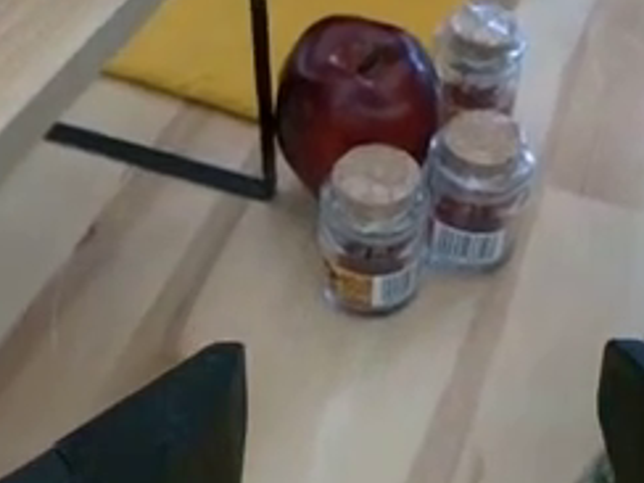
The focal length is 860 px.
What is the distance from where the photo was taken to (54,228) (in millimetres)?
361

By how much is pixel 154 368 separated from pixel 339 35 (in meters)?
0.144

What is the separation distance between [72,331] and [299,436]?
9.8 centimetres

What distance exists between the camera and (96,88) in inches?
16.52

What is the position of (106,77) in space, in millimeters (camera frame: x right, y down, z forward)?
(-107, -81, 425)

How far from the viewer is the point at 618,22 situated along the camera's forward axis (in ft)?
1.511

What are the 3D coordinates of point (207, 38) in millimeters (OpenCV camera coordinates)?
(-59, -104, 436)

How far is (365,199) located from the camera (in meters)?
0.293

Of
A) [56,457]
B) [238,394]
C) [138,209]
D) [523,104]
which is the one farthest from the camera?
[523,104]

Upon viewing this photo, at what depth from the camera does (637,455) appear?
93 mm

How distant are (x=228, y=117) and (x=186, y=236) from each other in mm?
76

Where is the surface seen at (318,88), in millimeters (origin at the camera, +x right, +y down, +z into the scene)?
(-2, -57, 318)

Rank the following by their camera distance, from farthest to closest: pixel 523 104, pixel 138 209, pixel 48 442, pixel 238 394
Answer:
pixel 523 104 > pixel 138 209 > pixel 48 442 > pixel 238 394

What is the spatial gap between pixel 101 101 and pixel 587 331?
0.248 m

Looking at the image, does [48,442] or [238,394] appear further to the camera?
[48,442]

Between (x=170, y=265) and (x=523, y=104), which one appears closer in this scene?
(x=170, y=265)

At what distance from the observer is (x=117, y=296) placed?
337 mm

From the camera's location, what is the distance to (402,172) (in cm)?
30.1

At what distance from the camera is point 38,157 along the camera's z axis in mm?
389

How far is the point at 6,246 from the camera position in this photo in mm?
354

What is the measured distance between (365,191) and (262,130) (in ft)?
0.221

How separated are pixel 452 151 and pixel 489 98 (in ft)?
0.229

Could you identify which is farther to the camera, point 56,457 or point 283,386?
point 283,386
